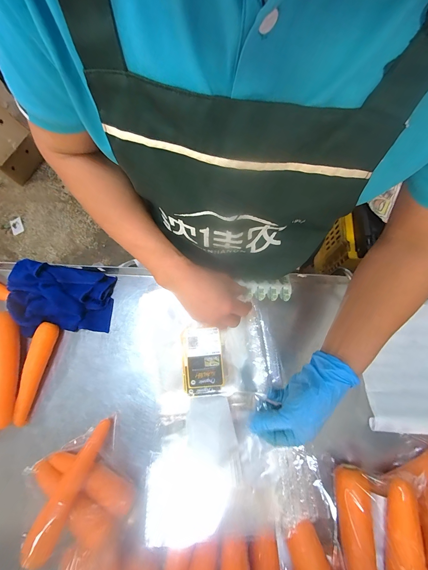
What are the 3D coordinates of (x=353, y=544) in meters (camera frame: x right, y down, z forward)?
(0.190, 0.354, 0.344)

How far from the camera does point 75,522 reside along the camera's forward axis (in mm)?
360

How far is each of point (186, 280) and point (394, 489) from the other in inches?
15.62

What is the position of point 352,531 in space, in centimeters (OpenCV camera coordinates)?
(18.9, 33.8, 34.7)

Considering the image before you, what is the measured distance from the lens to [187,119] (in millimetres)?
186

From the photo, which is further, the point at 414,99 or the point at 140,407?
the point at 140,407

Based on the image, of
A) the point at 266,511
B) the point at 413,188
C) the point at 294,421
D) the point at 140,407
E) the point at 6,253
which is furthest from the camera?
the point at 6,253

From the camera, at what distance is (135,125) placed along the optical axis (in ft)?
0.666

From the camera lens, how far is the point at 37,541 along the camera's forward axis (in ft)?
1.077

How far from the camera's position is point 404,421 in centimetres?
41.4

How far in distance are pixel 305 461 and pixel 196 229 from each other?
0.366 m

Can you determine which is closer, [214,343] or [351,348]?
[351,348]

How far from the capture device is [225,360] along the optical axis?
1.417 feet

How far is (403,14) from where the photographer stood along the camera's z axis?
0.437ft

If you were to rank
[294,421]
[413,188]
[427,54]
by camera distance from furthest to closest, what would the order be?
1. [294,421]
2. [413,188]
3. [427,54]

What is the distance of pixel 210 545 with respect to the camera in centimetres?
35.1

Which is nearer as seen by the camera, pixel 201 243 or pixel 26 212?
pixel 201 243

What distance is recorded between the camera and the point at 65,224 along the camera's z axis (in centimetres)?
144.7

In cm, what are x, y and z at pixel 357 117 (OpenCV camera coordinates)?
(10.0, -11.7, 17.6)

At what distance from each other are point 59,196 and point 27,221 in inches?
9.21

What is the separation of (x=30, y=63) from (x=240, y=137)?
0.569 feet

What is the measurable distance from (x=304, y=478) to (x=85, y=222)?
1.472m

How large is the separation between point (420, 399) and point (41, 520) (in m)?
0.608
